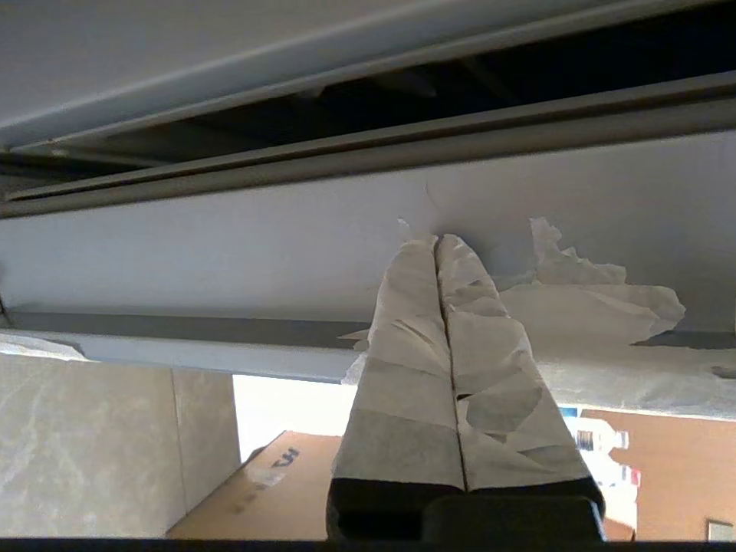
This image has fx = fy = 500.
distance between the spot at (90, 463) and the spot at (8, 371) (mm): 264
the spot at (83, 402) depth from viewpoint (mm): 1075
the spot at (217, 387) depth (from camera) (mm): 1378
